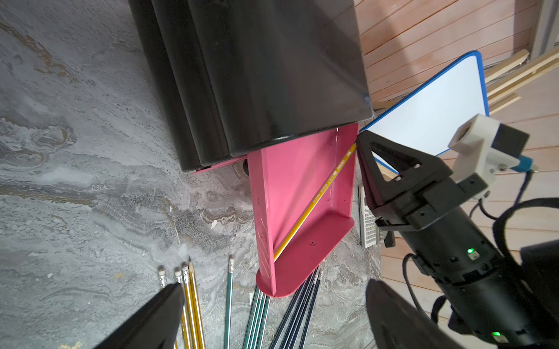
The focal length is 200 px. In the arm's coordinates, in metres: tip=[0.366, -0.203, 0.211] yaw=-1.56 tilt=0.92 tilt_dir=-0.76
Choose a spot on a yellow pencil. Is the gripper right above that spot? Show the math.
Yellow pencil: at (309, 208)
Spot straight below the gripper: (166, 241)
Error right in the image ≈ 0.118 m
Error up in the image ≈ 0.036 m
Image right, in the arm's axes = (cos(yaw), sin(yaw)) = (cos(-1.56), sin(-1.56)) = (0.011, -1.000)
Image up, in the arm's axes = (-sin(yaw), cos(yaw)) = (1.000, 0.011)
Move = error right × image right + error up × image up = 0.118 × (0.011, -1.000) + 0.036 × (1.000, 0.011) = (0.037, -0.118) m
New position = tip + move = (0.366, -0.203) + (0.037, -0.118) = (0.403, -0.321) m
Length of the move = √(0.037² + (-0.118)²) = 0.124 m
Lined up (within 0.02 m)? 0.124 ≥ 0.02, so no
